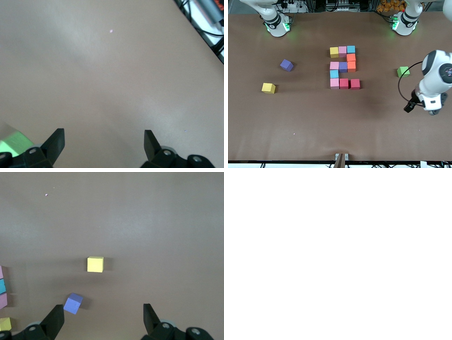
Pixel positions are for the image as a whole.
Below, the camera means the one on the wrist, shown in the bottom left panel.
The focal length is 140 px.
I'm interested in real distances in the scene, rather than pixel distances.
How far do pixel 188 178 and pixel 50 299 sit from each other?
2.739 feet

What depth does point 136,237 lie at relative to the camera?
0.614 meters

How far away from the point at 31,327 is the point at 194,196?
716mm

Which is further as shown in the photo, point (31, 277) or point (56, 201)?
point (31, 277)

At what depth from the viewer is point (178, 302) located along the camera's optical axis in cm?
65.3

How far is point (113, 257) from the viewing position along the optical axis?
0.625 m

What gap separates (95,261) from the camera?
570 millimetres

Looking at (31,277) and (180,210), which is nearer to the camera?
(180,210)

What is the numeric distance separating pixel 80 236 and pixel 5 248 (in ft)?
1.162

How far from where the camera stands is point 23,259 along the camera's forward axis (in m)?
0.626

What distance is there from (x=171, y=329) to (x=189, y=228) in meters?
0.618

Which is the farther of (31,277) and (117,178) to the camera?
(31,277)

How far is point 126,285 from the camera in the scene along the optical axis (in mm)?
643

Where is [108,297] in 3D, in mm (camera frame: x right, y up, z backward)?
(-18, -197, -650)

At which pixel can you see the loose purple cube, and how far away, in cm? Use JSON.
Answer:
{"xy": [72, 303], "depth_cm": 59.0}

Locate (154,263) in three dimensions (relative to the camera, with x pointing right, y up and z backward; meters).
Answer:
(0.192, -0.032, -0.629)

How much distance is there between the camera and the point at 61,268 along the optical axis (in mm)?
631

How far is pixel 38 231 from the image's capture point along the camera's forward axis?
610 mm
